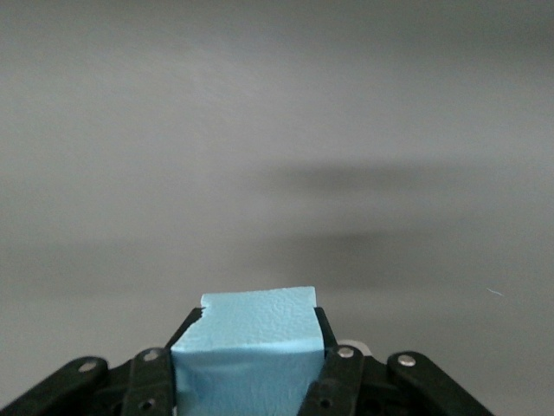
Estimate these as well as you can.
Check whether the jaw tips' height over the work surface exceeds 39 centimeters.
no

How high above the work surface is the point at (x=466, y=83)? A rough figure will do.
Its height is 0 centimeters.

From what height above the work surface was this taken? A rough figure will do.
The camera is at 37 centimeters.

